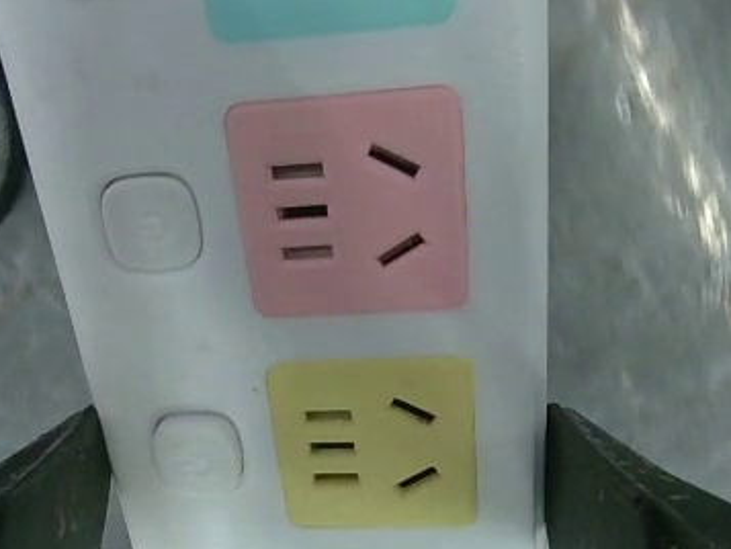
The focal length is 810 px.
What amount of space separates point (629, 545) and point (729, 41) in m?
0.088

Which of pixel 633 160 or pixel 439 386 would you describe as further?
pixel 633 160

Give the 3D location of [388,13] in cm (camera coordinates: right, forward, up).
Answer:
(0.3, 10.7, 3.4)

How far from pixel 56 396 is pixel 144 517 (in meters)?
0.044

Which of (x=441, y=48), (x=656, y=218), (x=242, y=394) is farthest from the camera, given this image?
(x=656, y=218)

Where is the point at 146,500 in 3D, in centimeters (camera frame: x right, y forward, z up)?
(-3.9, 13.9, -4.0)

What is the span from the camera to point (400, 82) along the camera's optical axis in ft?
0.360

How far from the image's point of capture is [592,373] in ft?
0.535

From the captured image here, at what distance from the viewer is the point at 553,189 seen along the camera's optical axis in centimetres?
15.0

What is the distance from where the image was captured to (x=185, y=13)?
4.27 inches

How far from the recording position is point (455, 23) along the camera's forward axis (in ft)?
0.350

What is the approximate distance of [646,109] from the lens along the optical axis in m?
0.144

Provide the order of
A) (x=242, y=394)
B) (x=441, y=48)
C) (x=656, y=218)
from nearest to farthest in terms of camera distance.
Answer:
1. (x=441, y=48)
2. (x=242, y=394)
3. (x=656, y=218)

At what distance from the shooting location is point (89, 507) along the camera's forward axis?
0.395ft

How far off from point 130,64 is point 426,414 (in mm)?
69

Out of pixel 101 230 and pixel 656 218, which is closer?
pixel 101 230

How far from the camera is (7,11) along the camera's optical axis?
110 millimetres

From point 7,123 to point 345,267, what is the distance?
2.92 inches

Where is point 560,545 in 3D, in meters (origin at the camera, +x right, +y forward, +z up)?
(0.031, 0.127, -0.044)

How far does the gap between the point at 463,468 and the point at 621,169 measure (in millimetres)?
61

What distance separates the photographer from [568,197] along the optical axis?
150 millimetres

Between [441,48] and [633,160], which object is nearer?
[441,48]

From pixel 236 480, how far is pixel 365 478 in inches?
0.88
